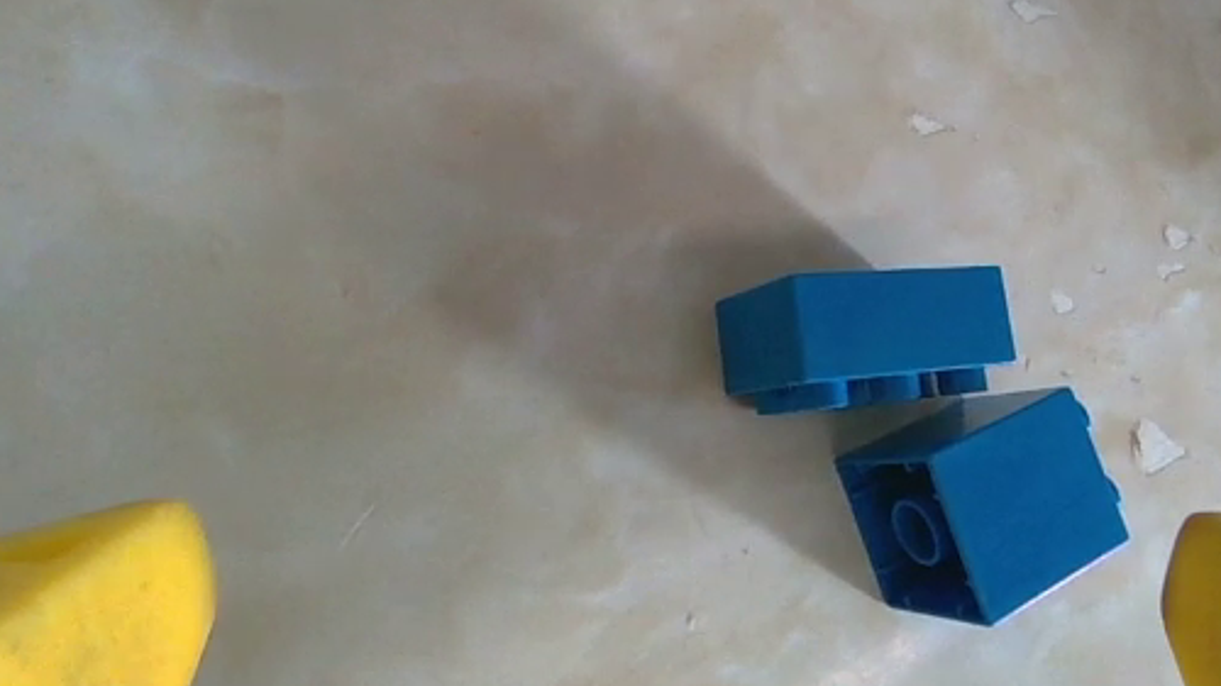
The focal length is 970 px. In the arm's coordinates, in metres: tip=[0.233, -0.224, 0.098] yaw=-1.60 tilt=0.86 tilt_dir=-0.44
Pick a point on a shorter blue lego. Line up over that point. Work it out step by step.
Shorter blue lego: pixel (980, 504)
Where the gripper would land: (481, 540)
Error right in the picture ≈ 0.083 m
Error up in the picture ≈ 0.006 m
Picture right, in the arm's axes = (cos(yaw), sin(yaw)) = (cos(-1.60), sin(-1.60)) = (-0.029, -1.000)
Picture up, in the arm's axes = (-sin(yaw), cos(yaw)) = (1.000, -0.029)
Move = error right × picture right + error up × picture up = 0.083 × (-0.029, -1.000) + 0.006 × (1.000, -0.029) = (0.004, -0.083) m
New position = tip + move = (0.233, -0.224) + (0.004, -0.083) = (0.237, -0.307) m
Distance to move = √(0.004² + (-0.083)²) = 0.083 m
Already lined up (within 0.02 m)? 0.083 ≥ 0.02, so no
